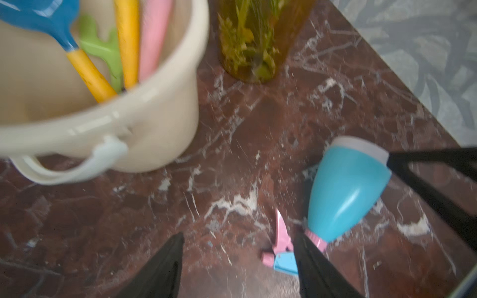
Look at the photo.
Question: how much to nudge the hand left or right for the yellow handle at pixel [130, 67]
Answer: 137 millimeters to the left.

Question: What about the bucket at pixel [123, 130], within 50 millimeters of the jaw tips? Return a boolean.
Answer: false

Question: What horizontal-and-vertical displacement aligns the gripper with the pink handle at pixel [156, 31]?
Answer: Translate 90 millimeters to the left and 112 millimeters up.

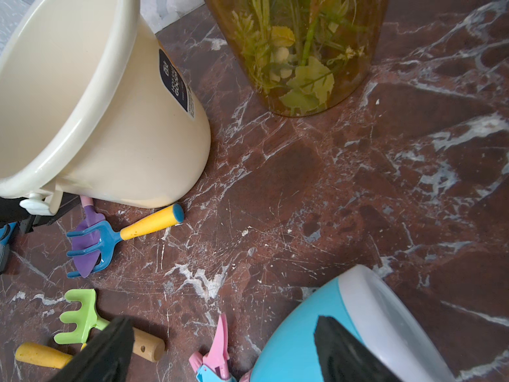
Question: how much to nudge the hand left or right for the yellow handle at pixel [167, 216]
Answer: 76 millimeters to the left.

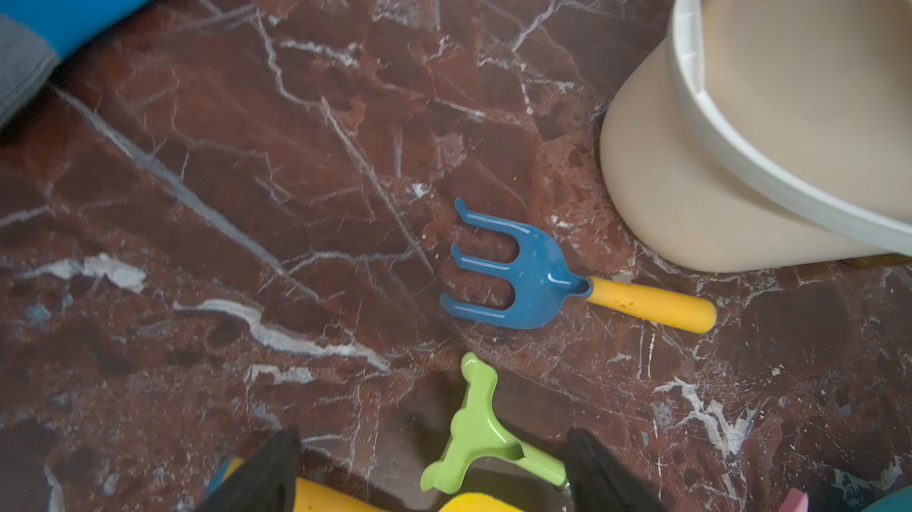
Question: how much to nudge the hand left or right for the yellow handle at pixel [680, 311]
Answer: 183 millimeters to the right.

